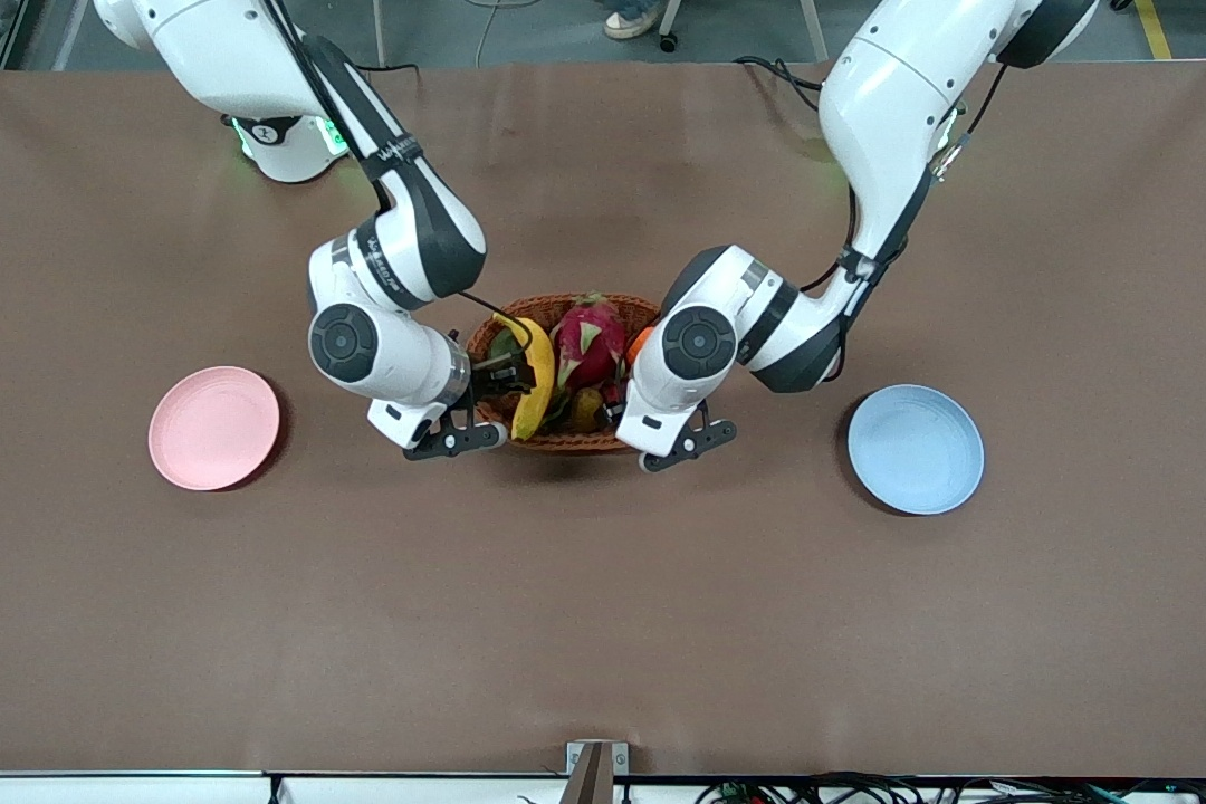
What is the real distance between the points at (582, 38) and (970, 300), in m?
1.789
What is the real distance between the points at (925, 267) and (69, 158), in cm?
151.1
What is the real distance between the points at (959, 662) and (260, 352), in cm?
114.3
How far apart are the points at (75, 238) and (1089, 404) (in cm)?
168.5
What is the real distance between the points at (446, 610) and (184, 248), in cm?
77.4
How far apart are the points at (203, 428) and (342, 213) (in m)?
0.429
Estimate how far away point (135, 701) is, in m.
0.995
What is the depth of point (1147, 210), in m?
1.255
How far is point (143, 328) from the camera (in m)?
1.196
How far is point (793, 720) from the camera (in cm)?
97.6
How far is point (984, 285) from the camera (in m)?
1.203
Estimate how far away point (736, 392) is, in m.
1.144
